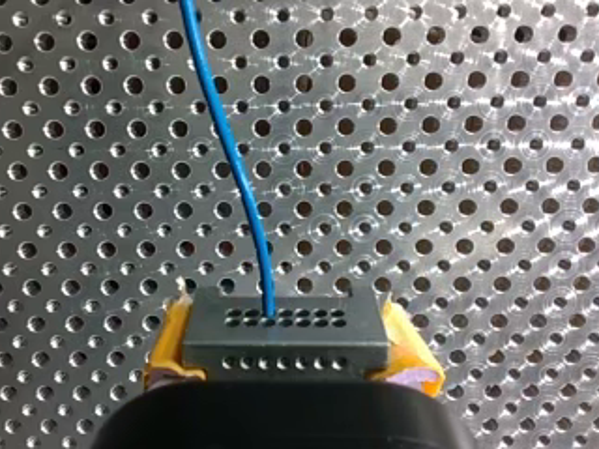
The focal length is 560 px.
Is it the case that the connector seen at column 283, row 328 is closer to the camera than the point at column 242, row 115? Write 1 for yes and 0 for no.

1

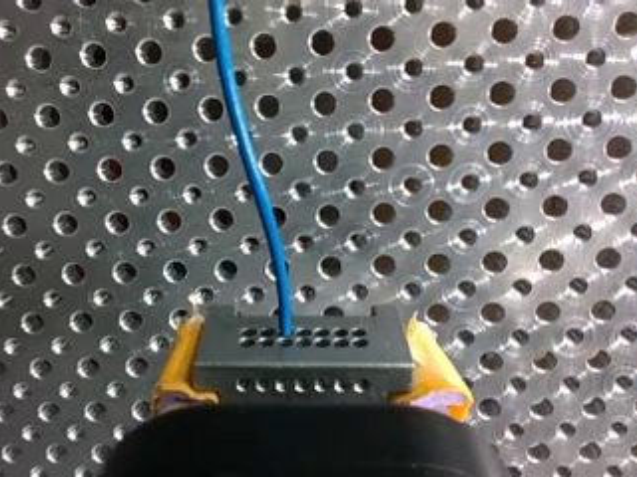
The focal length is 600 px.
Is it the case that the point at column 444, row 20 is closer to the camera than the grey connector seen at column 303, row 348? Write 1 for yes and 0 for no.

0

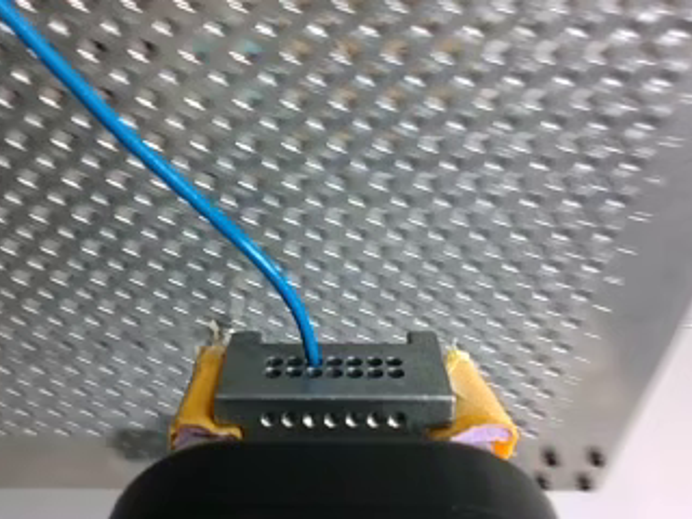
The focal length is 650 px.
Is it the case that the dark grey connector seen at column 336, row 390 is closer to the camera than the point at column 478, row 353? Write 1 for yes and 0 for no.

1

